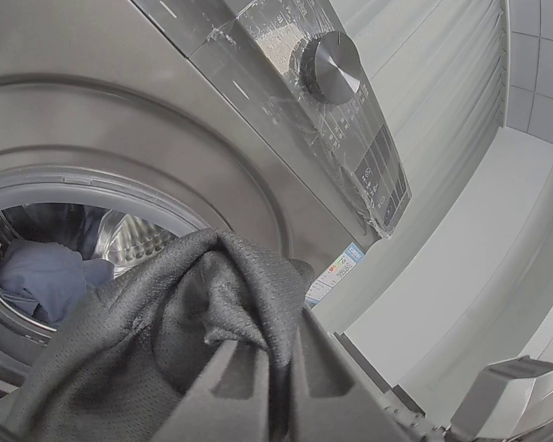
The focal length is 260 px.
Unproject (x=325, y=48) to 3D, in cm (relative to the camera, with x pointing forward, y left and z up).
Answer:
(15.6, -3.7, 12.4)

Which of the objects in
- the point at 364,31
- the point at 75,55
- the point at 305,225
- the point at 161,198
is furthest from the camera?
the point at 364,31

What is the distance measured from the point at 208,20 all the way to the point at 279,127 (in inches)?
3.77

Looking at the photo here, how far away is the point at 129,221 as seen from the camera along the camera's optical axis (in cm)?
47.2

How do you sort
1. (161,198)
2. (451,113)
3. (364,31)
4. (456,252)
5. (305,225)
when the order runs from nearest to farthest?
(161,198)
(305,225)
(364,31)
(451,113)
(456,252)

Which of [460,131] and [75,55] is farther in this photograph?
[460,131]

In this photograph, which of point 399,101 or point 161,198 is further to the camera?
point 399,101

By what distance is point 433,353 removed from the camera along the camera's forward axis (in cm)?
195.4

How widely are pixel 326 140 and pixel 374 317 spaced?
244.6 cm

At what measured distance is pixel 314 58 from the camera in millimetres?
154

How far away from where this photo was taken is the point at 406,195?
37.8 centimetres

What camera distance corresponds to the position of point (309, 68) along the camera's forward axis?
0.161 m

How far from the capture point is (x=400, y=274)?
2304 millimetres

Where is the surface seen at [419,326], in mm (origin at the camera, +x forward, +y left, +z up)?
(2046, -1235, -966)

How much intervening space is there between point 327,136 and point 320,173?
1.64 inches

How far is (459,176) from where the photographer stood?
1.939 metres

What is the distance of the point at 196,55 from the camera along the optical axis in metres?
0.132

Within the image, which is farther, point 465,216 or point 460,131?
point 465,216

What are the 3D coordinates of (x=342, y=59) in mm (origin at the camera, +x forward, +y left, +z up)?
(170, -53, 125)

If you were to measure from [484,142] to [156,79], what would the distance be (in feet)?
9.384

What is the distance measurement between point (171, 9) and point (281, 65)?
0.082m

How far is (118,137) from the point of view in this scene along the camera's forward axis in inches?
5.91

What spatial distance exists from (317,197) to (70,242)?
49.7cm
